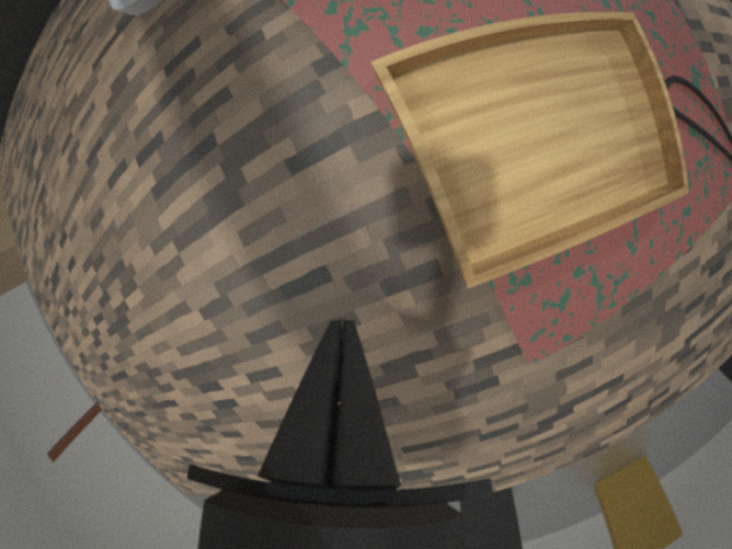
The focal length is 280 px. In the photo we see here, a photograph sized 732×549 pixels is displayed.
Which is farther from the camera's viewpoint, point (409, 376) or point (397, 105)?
point (409, 376)

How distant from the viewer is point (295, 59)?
0.119 m

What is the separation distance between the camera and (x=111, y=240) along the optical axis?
0.177 metres

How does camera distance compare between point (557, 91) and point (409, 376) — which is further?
point (409, 376)

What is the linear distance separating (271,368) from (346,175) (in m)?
0.144

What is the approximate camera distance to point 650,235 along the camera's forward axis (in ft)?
0.388

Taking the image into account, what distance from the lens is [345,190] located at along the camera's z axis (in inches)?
5.58

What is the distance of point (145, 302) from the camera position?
19.3 cm

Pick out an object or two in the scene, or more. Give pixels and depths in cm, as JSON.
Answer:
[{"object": "tray", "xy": [537, 134], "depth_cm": 11.2}]

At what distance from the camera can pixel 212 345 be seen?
0.195m

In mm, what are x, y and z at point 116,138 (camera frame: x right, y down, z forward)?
(-195, -107, 144)

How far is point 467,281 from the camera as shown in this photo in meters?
0.128

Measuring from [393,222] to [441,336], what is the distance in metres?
0.074

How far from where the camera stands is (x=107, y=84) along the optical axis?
0.127 meters

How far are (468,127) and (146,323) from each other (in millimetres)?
286

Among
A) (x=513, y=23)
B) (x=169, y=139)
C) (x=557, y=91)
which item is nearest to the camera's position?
(x=513, y=23)

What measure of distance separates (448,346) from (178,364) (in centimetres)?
23.1

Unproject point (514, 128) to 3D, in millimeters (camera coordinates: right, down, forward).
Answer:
(73, -71, 114)
